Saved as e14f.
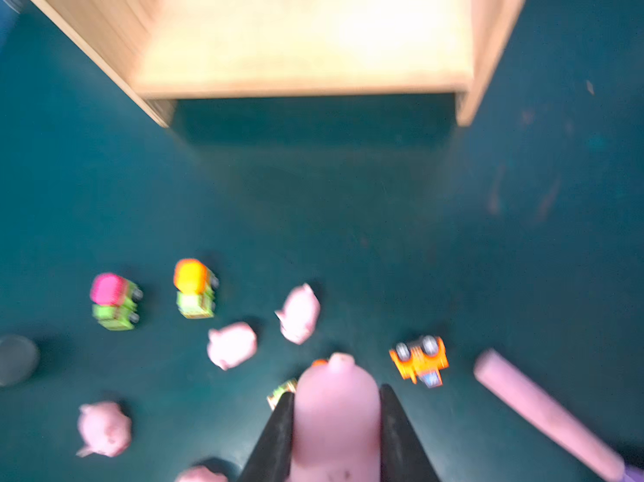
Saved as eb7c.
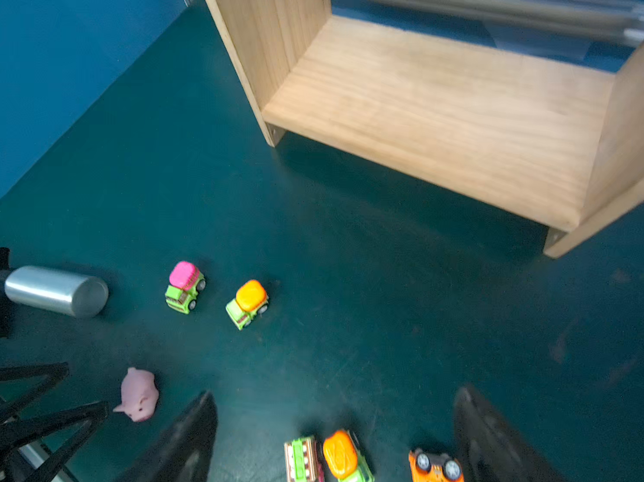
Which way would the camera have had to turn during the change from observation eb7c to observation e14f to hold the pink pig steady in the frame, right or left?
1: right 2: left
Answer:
1: right
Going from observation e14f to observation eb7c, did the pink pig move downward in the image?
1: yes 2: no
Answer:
1: yes
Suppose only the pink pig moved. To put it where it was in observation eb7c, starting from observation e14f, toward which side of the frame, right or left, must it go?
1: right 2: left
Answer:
2: left
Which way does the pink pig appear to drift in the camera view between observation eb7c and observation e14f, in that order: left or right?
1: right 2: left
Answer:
1: right
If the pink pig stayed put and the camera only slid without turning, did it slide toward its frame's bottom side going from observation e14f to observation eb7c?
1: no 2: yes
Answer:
1: no
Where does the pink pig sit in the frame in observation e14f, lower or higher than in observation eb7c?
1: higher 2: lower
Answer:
1: higher
